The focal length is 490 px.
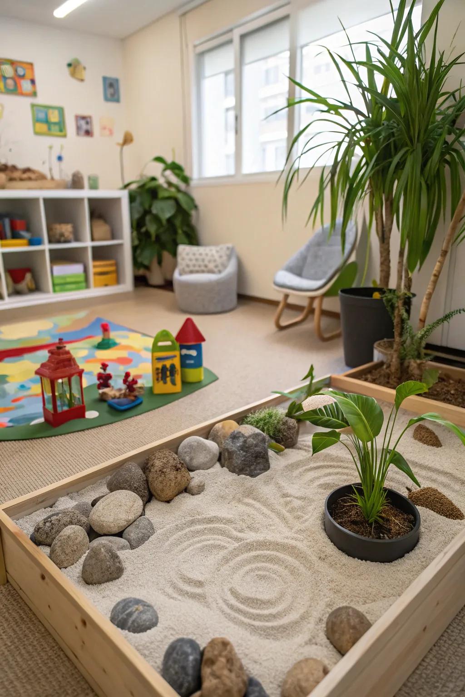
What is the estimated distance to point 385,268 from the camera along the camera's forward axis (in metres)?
2.51

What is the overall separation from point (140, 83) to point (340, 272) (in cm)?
347

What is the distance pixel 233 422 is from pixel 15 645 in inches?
36.9

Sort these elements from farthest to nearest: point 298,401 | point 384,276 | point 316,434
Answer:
point 384,276
point 298,401
point 316,434

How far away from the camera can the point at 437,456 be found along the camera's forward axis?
1714 millimetres

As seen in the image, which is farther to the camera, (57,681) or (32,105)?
(32,105)

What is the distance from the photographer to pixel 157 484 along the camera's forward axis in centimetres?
146

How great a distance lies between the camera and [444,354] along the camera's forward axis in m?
2.85

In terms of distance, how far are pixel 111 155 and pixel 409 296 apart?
4248 mm

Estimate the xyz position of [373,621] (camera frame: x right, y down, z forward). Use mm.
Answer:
(298, 579, 1042)

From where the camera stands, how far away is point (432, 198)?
7.08 feet

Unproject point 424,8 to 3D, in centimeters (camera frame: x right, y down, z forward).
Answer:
(100, -176, 255)

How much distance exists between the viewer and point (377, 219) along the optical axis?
2.44m

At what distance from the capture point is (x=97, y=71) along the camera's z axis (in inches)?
202

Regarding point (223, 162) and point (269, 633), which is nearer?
point (269, 633)

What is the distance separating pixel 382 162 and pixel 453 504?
1513mm

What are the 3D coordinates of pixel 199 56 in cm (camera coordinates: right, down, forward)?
(-31, -271, 455)

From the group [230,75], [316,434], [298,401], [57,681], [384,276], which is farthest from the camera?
[230,75]

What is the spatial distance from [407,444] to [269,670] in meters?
1.07

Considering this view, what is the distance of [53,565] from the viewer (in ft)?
3.55

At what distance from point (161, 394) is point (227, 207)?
2.61 metres

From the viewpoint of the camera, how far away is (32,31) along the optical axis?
183 inches

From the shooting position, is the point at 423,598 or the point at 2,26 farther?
the point at 2,26
